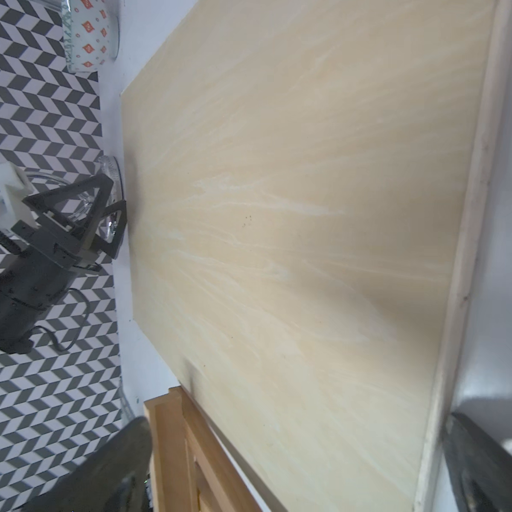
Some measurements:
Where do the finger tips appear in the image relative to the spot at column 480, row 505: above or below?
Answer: Above.
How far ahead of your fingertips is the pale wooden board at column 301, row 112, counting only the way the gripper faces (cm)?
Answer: 8.0 cm.
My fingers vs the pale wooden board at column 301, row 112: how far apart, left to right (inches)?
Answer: 0.5 in to the right.
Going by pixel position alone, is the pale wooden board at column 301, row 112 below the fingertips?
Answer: No.
